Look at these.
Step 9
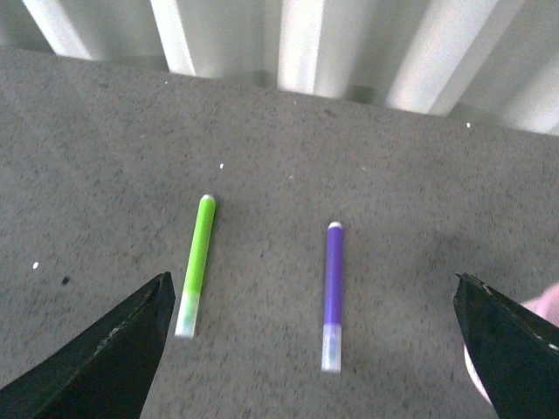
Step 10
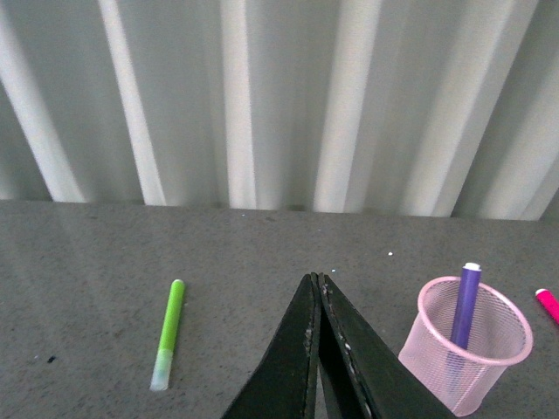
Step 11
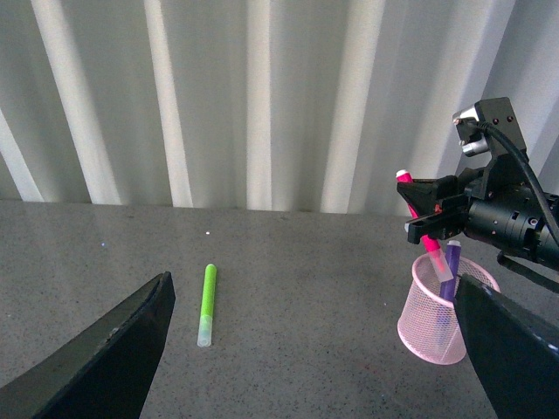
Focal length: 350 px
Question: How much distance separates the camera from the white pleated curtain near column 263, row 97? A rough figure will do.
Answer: Roughly 55 centimetres.

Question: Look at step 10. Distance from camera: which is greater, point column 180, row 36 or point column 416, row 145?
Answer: Point column 416, row 145.

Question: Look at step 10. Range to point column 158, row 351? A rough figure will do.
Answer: Roughly 35 centimetres.

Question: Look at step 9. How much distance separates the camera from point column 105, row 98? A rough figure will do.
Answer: Roughly 42 centimetres.

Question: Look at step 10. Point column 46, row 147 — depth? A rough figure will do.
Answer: Roughly 52 centimetres.

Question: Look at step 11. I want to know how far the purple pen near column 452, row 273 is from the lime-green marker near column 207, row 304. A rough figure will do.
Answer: Roughly 30 centimetres.

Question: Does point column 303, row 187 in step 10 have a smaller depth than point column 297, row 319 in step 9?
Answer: No.

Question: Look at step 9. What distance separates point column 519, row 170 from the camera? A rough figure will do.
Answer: Roughly 40 centimetres.

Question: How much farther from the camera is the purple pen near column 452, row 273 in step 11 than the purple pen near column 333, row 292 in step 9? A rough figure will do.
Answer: 8 centimetres.

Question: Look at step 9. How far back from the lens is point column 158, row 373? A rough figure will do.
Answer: Roughly 27 centimetres.

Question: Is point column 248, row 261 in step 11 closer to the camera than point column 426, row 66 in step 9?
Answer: No.

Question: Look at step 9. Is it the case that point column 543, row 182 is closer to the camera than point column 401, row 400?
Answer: No.

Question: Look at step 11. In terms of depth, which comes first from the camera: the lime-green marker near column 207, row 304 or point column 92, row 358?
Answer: Point column 92, row 358.

